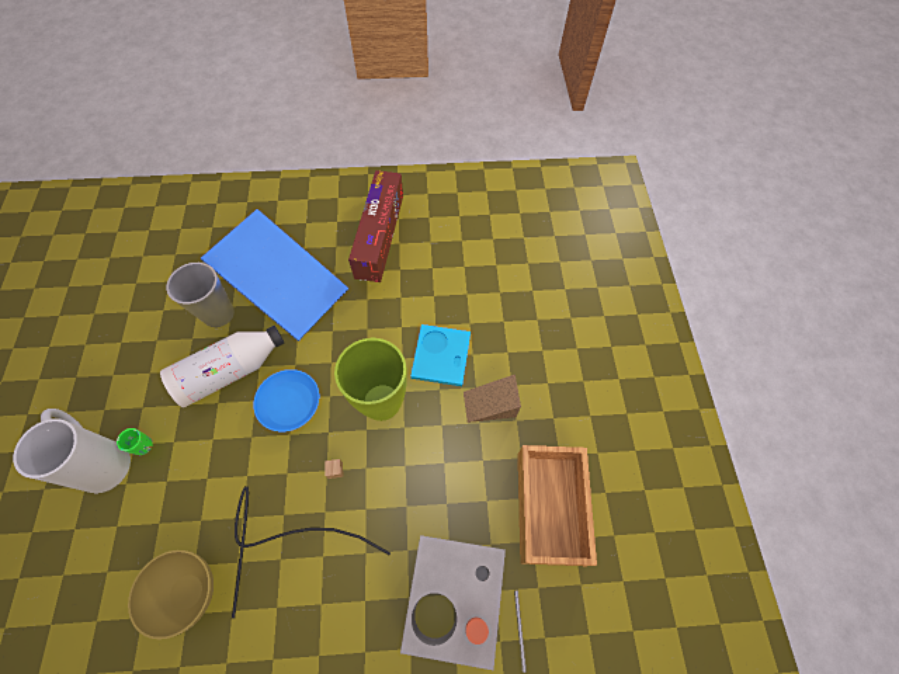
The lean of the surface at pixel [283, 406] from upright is 90°.
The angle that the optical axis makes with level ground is 64°.
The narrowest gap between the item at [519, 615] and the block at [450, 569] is 2.2 cm.
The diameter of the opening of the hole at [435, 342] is 3.8 cm.
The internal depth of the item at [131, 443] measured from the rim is 2.5 cm.
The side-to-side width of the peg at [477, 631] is 2.3 cm.
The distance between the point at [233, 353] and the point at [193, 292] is 13.5 cm.
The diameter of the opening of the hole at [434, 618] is 4.8 cm.
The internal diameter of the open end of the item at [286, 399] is 8.6 cm.
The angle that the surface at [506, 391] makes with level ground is 35°.
